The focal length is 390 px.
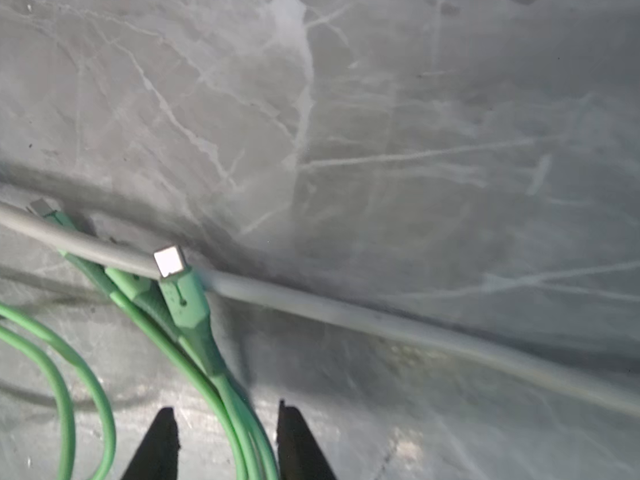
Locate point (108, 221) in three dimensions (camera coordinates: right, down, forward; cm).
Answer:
(-7.2, -0.6, 11.8)

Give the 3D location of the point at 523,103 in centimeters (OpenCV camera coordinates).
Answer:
(5.4, -3.6, 12.1)

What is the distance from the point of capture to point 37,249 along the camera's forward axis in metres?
0.118

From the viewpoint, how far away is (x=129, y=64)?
0.113m

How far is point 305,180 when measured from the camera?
120mm

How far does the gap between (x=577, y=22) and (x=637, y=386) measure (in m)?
0.093

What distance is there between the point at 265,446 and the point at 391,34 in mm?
123

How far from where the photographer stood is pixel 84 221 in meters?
0.118

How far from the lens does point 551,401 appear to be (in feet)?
0.429

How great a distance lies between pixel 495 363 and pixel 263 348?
0.213ft

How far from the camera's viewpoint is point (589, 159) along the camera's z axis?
124 millimetres

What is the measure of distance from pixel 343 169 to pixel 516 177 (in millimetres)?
47

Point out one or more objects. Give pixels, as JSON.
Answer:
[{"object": "loose green cable", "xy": [183, 304]}]

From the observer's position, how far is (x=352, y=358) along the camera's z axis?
0.127 meters

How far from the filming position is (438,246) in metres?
0.124

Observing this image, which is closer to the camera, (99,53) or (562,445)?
(99,53)
